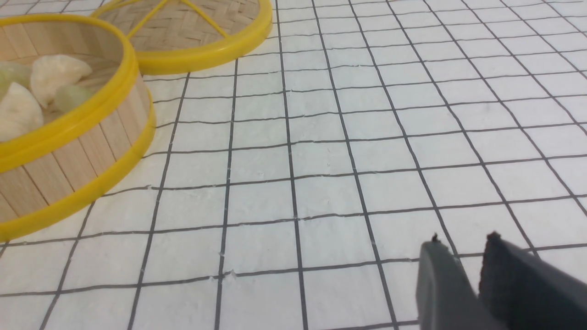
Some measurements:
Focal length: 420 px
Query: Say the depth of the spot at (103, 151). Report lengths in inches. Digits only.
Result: 11.6
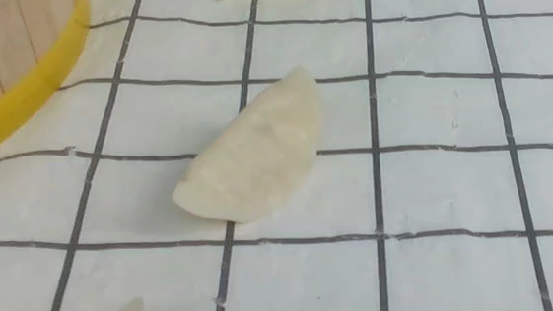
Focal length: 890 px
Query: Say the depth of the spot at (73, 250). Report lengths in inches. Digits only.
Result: 11.3
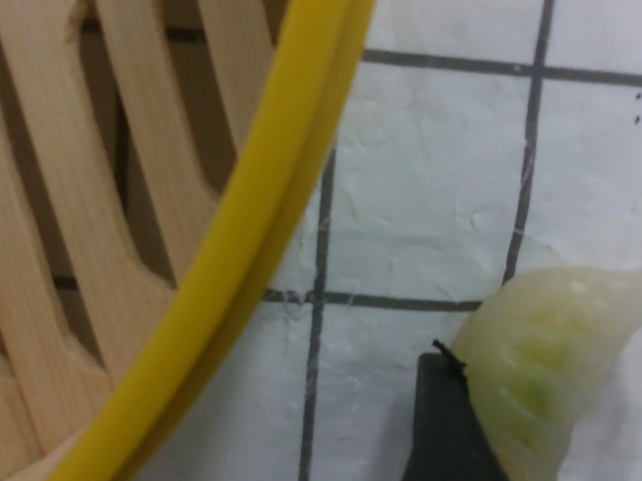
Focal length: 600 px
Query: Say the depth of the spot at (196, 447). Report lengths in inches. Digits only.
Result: 5.2
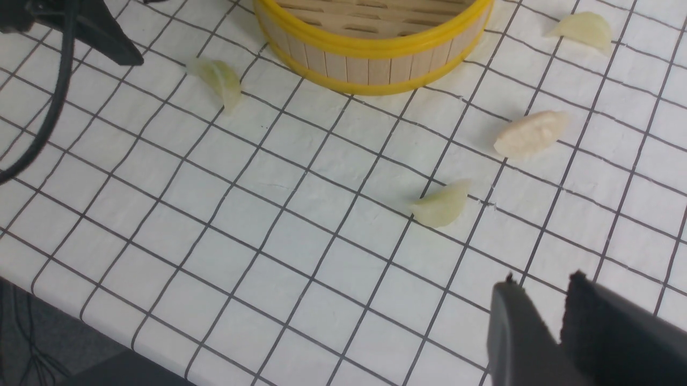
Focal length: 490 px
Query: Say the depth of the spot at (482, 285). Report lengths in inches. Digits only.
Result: 14.6
